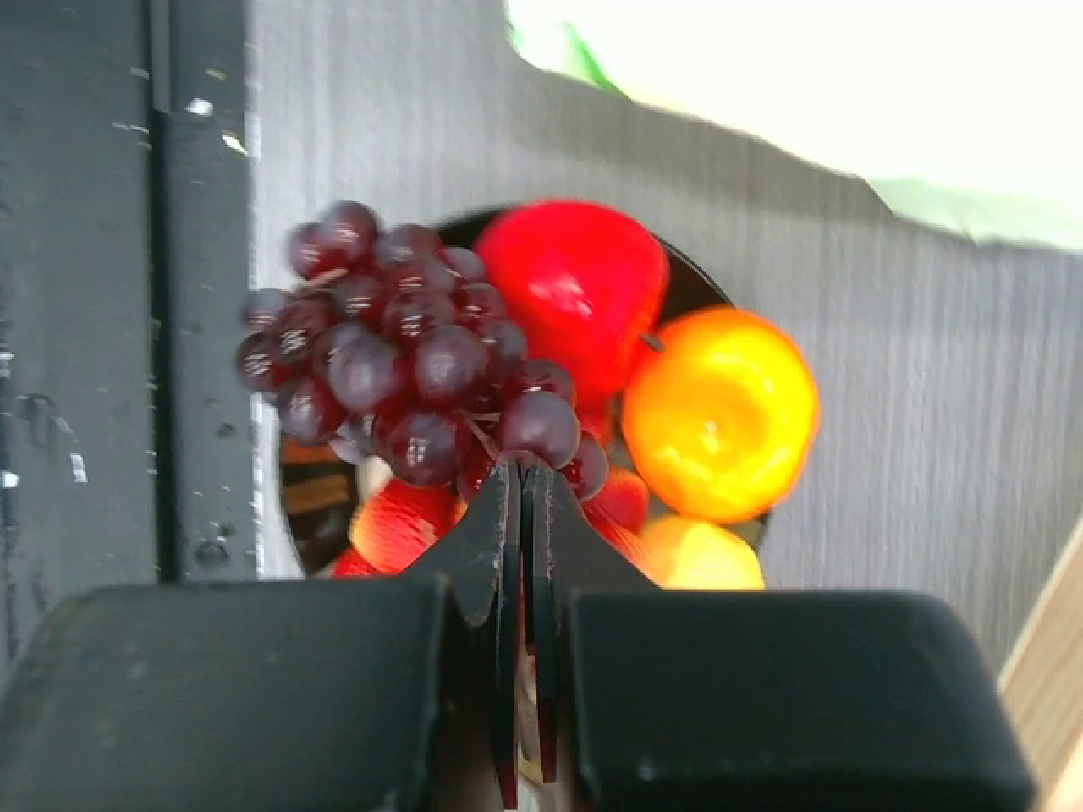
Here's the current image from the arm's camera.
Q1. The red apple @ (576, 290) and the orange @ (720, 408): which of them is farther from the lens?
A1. the orange

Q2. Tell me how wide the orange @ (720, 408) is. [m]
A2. approx. 0.074 m

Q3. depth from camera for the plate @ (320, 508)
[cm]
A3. approx. 28.3 cm

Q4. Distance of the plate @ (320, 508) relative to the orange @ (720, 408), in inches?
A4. approx. 6.7 in

